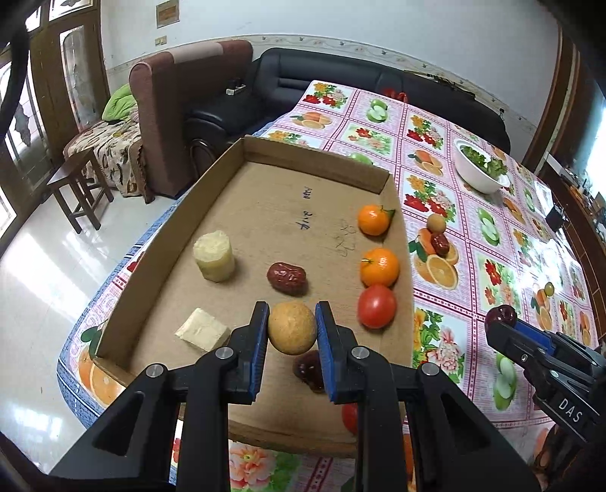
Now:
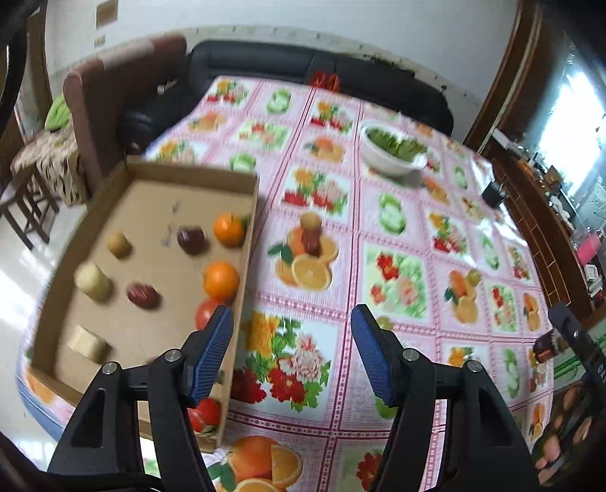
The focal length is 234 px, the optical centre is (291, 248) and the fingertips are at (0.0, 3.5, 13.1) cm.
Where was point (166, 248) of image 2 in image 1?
[300, 231]
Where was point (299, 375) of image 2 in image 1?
[443, 367]
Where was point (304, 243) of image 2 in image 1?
[434, 243]
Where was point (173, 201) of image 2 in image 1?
[302, 186]
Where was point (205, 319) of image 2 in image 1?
[373, 307]
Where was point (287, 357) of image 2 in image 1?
[433, 349]
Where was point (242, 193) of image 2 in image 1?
[370, 190]
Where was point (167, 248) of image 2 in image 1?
[302, 232]
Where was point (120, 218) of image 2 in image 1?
[236, 196]
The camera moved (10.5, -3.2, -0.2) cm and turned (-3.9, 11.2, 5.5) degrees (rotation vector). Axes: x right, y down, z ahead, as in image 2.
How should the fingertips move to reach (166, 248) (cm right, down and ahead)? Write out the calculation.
In image 1: (300, 231)
Lens distortion: too large to triangulate
Estimated depth ≈ 23.5 cm
Right of the camera ≈ -13.9 cm
Down from the camera ≈ 0.0 cm
Offset = (right, down, depth) − fingertips = (-13.9, 0.0, 23.5) − (0.0, 3.5, 13.1) = (-13.9, -3.5, 10.4) cm
Between the fingers? no
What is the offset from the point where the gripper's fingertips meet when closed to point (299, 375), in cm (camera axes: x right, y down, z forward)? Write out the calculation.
In image 1: (443, 367)
Lens distortion: too large to triangulate
Estimated depth ≈ 19.2 cm
Right of the camera ≈ 0.8 cm
Down from the camera ≈ 11.7 cm
Offset = (right, down, depth) − fingertips = (0.8, 11.7, 19.2) − (0.0, 3.5, 13.1) = (0.8, 8.2, 6.1) cm
Between the fingers? no
